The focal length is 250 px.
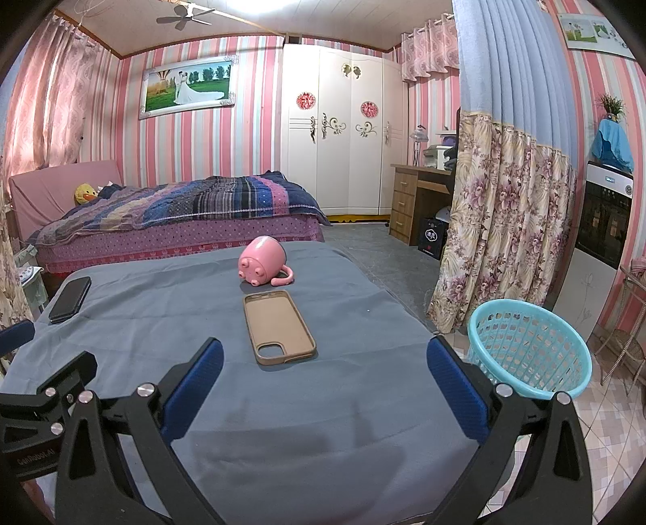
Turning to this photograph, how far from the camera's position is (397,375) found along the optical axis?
254 millimetres

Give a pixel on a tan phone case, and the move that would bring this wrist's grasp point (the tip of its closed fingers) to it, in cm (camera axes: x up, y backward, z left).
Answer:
[279, 327], offset (-4.8, -19.6, 6.1)

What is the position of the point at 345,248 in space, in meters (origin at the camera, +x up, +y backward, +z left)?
(0.141, -2.085, -0.179)

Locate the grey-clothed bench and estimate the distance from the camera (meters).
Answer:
[343, 404], 0.219 meters

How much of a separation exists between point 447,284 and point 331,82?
2.505 metres

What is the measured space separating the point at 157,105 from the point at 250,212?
104.80 inches

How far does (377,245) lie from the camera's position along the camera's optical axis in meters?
2.186

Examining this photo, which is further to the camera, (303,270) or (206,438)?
(303,270)

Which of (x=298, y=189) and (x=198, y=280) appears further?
(x=298, y=189)

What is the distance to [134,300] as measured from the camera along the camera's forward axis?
351 mm

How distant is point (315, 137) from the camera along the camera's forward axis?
2437 mm

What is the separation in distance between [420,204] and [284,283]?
1.954 metres

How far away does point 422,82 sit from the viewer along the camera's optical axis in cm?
221.0

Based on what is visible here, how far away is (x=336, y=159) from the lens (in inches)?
102.18

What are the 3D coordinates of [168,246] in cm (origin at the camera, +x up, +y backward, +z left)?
(9.9, -115.6, 83.7)

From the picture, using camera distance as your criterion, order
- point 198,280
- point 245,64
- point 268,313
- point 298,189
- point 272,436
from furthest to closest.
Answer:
point 245,64, point 298,189, point 198,280, point 268,313, point 272,436

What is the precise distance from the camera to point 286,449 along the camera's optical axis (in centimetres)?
17.0

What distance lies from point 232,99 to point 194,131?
2.054ft

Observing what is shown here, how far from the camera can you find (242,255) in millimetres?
424
